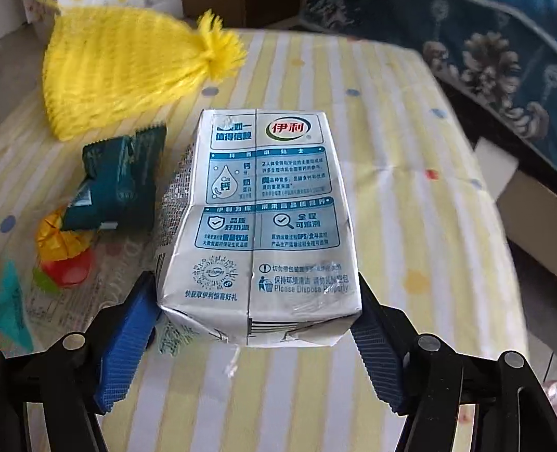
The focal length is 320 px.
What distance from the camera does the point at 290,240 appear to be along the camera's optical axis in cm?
10.6

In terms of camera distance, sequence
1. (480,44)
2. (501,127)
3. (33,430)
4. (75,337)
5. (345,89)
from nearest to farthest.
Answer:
(75,337) → (33,430) → (345,89) → (480,44) → (501,127)

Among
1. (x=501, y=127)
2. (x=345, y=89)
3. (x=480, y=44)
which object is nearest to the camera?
(x=345, y=89)

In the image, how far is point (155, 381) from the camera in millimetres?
121

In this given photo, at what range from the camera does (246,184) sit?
0.401 ft

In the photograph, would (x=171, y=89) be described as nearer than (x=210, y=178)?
No

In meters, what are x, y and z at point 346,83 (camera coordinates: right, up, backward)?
(0.060, 0.122, -0.254)

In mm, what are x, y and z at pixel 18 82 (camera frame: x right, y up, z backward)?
(-1224, 659, -1034)

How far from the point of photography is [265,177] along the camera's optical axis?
4.88 inches

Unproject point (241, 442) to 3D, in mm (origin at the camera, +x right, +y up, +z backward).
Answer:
(-13, -90, -110)

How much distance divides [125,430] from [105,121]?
0.668ft

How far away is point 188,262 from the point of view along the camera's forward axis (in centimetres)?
9.9

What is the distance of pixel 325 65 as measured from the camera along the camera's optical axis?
0.886ft

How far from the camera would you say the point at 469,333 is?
0.452 ft

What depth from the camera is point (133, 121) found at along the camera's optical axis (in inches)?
8.43

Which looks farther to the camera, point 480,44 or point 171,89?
point 480,44

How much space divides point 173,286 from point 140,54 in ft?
0.667

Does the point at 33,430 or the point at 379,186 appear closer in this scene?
the point at 33,430

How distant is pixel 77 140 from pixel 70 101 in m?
0.031

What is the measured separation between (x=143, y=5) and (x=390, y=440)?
1.588m

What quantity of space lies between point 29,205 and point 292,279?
0.607 feet

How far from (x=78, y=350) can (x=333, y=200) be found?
95 mm

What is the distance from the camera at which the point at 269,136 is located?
13.7cm
